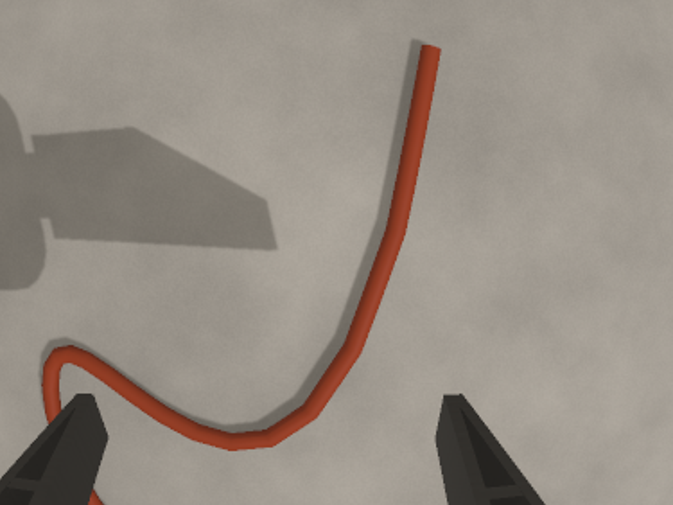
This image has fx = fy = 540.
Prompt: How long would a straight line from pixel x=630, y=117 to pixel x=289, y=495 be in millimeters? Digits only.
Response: 176

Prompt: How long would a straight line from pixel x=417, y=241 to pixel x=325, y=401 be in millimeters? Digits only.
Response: 57

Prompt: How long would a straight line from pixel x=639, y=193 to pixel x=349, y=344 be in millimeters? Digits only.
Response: 112

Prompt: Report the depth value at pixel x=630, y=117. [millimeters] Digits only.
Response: 163

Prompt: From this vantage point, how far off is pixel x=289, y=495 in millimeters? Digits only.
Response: 175

